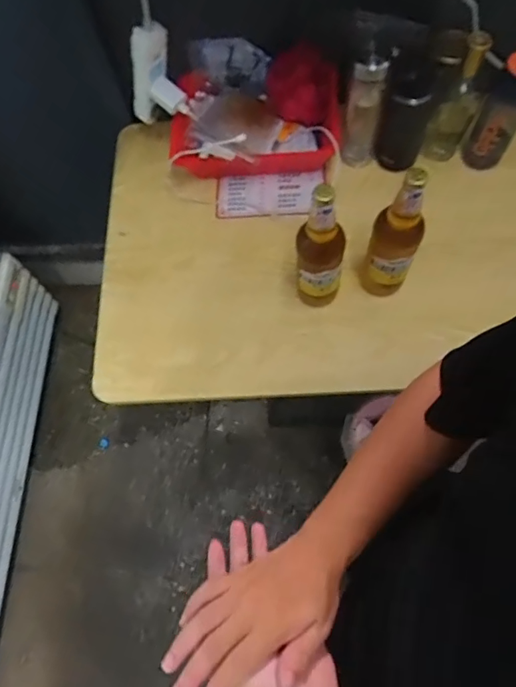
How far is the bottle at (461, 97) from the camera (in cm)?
80.6
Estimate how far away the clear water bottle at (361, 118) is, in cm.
81.2
